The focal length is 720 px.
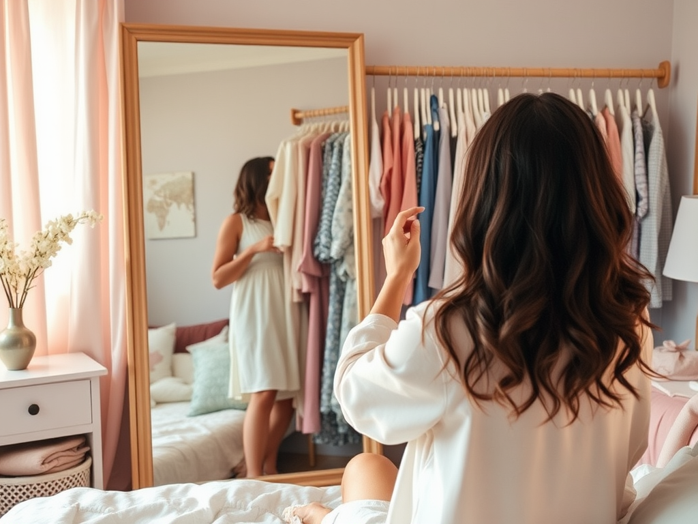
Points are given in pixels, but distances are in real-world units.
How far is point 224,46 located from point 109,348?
124 centimetres

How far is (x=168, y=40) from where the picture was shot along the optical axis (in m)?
2.68

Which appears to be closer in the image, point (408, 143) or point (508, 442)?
point (508, 442)

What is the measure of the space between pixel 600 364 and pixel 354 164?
1903 mm

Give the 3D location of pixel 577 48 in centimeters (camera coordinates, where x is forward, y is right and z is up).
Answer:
(319, 100, 94)

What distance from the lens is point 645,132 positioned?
3100 mm

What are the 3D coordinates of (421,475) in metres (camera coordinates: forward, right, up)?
(1.17, 0.12, -0.34)

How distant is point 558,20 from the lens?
317 cm

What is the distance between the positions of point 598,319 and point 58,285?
223 cm

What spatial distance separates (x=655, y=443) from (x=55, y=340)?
84.2 inches

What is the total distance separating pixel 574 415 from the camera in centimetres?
109

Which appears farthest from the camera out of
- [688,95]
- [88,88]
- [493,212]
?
[688,95]

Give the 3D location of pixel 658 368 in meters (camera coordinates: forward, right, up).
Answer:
(2.56, 1.10, -0.38)

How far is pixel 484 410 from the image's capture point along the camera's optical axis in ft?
3.52

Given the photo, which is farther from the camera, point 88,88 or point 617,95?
point 617,95

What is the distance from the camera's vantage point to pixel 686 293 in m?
3.20

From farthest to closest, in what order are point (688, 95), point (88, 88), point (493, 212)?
point (688, 95)
point (88, 88)
point (493, 212)

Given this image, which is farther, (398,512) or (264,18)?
(264,18)

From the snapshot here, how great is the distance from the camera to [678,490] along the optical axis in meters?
1.26

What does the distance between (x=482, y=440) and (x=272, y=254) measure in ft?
5.98

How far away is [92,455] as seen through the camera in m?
2.48

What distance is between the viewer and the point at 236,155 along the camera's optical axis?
275 cm

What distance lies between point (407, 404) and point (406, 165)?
193 cm
